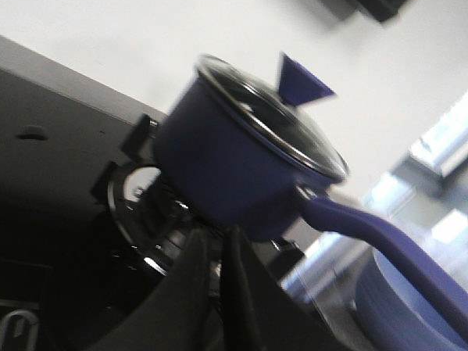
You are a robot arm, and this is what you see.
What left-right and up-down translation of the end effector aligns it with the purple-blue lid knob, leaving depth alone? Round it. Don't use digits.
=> Three inches right, zero inches up
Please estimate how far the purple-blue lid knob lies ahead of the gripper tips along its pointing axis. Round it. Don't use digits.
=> Nine inches
